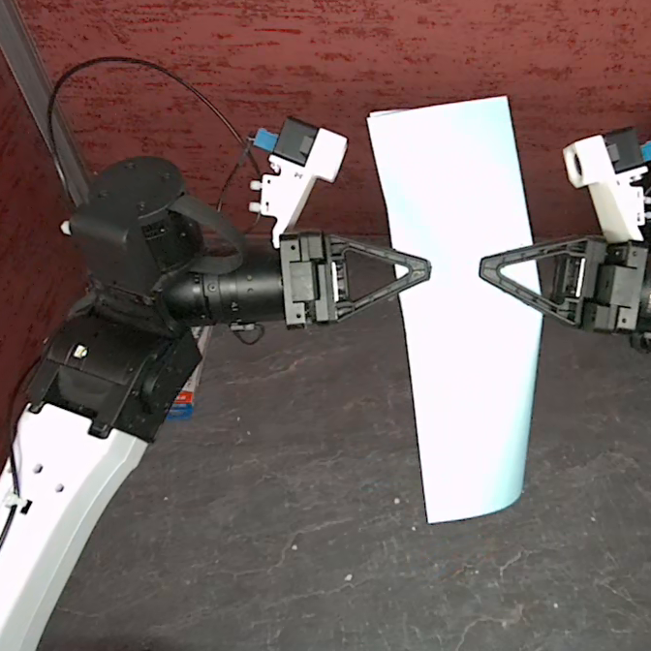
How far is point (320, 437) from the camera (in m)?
0.99
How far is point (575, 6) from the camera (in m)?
0.93
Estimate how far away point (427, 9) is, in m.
0.93
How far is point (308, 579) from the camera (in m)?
0.87
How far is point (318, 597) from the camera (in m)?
0.85
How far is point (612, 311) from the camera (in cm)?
46.9
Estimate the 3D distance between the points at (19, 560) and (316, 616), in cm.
50.8
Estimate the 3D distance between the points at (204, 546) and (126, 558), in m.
0.10
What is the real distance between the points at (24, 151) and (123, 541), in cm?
57.2
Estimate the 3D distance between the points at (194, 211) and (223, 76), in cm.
66.9
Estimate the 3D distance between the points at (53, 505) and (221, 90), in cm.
76.0
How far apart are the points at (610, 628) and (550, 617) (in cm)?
7.1
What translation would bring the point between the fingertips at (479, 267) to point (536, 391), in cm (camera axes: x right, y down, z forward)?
4.5, 9.2, 1.9
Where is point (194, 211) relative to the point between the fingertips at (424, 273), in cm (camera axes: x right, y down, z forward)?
-14.1, -3.3, -9.2
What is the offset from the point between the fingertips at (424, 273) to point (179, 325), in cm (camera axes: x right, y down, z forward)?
-16.3, 3.7, -5.4
